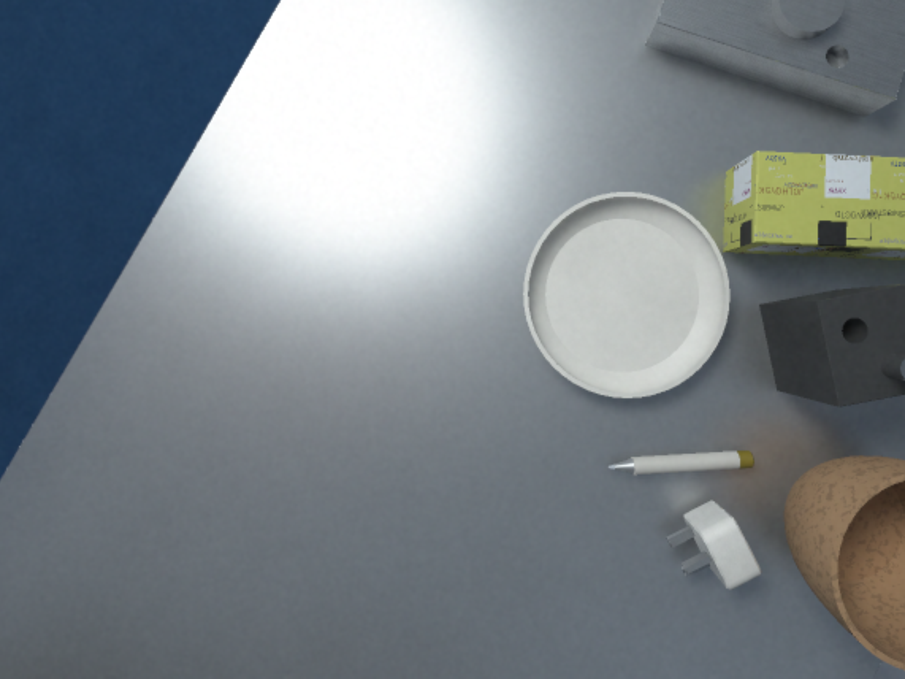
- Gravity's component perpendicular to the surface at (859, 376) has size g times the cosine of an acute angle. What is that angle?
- 0 deg.
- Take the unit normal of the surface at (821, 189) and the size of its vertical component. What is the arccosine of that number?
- 0 deg.
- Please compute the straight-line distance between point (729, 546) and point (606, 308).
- 16.9 cm.
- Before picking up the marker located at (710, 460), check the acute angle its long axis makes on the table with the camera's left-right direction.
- 3 deg.
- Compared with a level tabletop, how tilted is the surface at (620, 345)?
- 0 deg.
